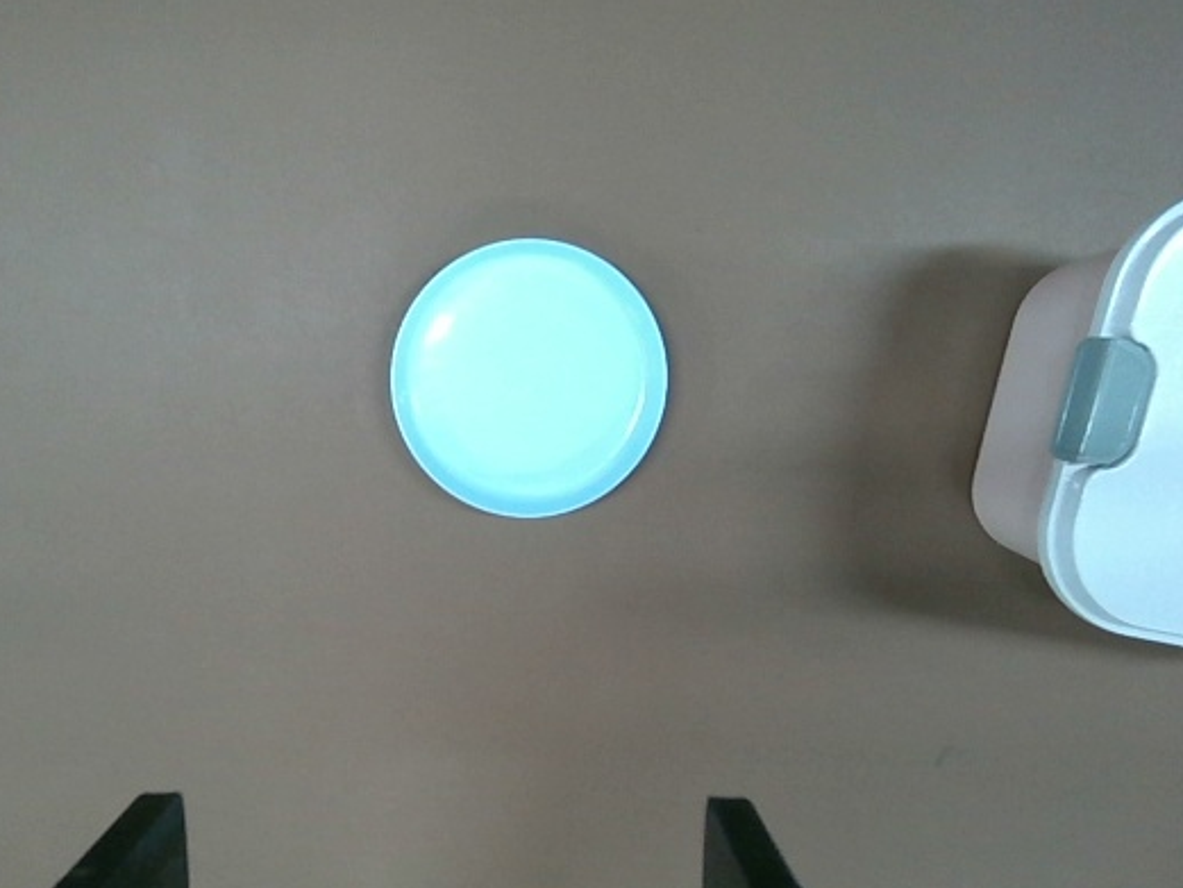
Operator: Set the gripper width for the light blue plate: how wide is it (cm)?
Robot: 18.6
